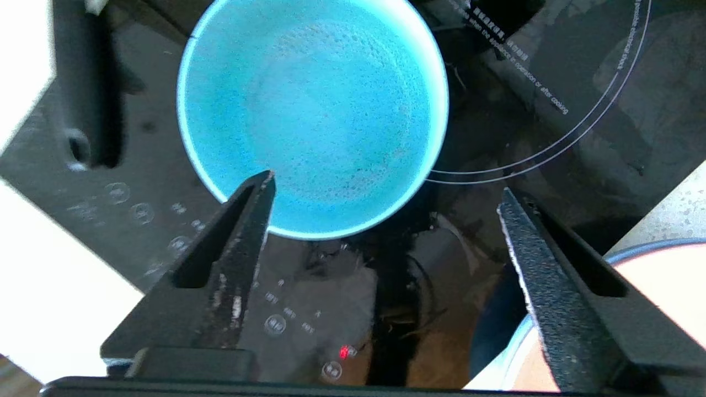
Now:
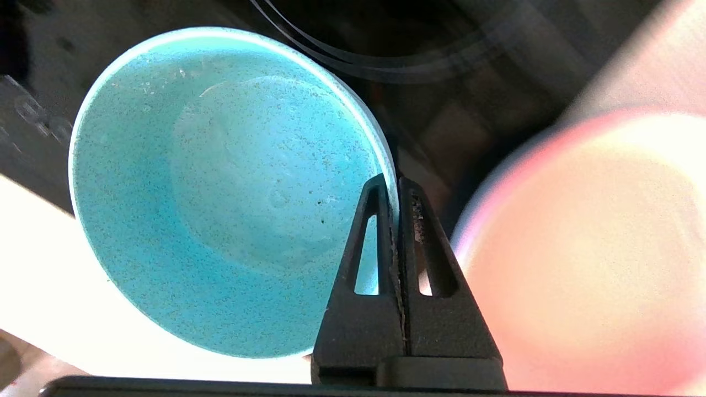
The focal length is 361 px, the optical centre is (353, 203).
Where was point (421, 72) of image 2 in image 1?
[486, 183]
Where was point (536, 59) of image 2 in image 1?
[605, 178]
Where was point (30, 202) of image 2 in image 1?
[101, 275]
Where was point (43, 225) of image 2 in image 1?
[108, 296]
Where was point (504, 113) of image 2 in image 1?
[570, 228]
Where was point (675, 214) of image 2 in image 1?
out of view
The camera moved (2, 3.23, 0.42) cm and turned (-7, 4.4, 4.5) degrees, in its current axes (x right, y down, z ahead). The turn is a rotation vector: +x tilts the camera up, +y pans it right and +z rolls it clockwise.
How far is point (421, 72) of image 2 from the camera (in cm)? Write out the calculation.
Match in image 1: (486, 183)
Lens distortion: small
With the camera's turn undone = (486, 183) rotated by (7, -4.4, -4.5) degrees = (453, 130)
Shift in y = 130 − 72 = 58 px
Pixels from centre = 130 − 203 = -73 px
Depth = (focal length × move down − pixels from centre × move ahead) ÷ shift = (361 × 3.23 − (-73) × 0.42) ÷ 58 = (1166.03 − (-30.66)) ÷ 58 = 1196.69 ÷ 58 = 20.6 cm
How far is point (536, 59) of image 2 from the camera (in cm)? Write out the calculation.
Match in image 1: (605, 178)
Lens distortion: small
With the camera's turn undone = (605, 178) rotated by (7, -4.4, -4.5) degrees = (566, 117)
Shift in y = 117 − 59 = 58 px
Pixels from centre = 117 − 203 = -86 px
Depth = (focal length × move down − pixels from centre × move ahead) ÷ shift = (361 × 3.23 − (-86) × 0.42) ÷ 58 = (1166.03 − (-36.12)) ÷ 58 = 1202.15 ÷ 58 = 20.7 cm
